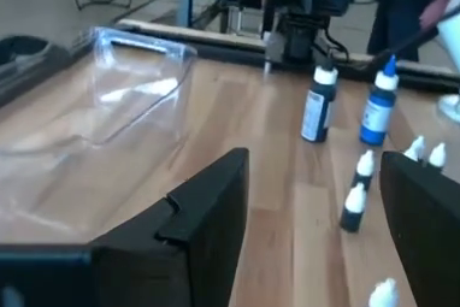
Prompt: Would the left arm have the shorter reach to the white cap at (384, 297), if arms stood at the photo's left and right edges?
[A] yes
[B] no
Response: B

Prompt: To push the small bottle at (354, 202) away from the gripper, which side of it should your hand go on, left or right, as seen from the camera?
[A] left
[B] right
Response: A

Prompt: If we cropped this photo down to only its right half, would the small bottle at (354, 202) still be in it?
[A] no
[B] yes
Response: B

